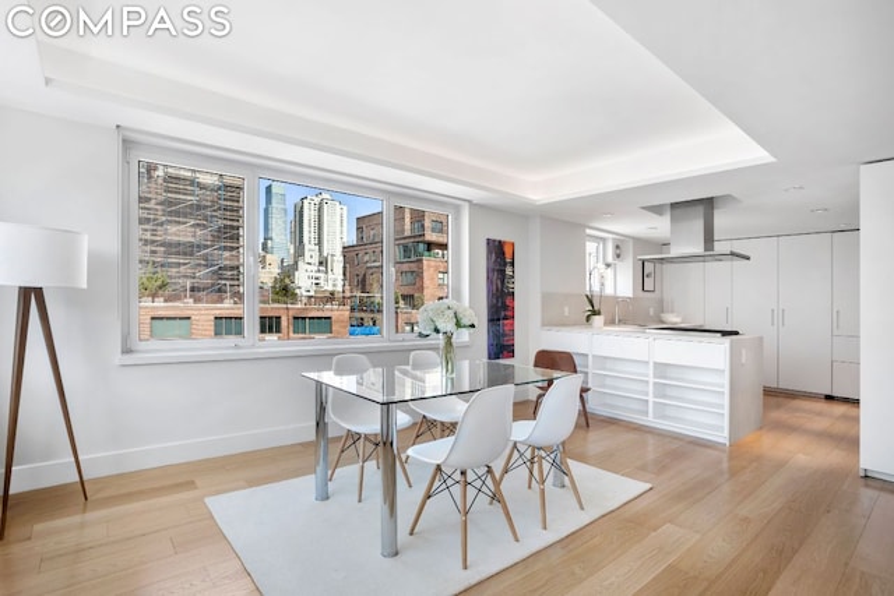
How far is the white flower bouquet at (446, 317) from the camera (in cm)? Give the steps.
Edge pixels: (417, 320), (476, 317)
Actual size ≈ 37.5 cm
Apparent size = √((476 − 417)² + (320 − 317)²) = 59 px
Focal length ≈ 470 px
Distance from the camera = focal length × actual size / apparent size = 470 × 37.5 / 59 = 298.7 cm
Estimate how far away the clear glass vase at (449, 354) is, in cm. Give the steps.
Edge pixels: (448, 332), (448, 376)
Actual size ≈ 28.7 cm
Apparent size = 376 − 332 = 44 px
Distance from the camera = focal length × actual size / apparent size = 470 × 28.7 / 44 = 306.6 cm
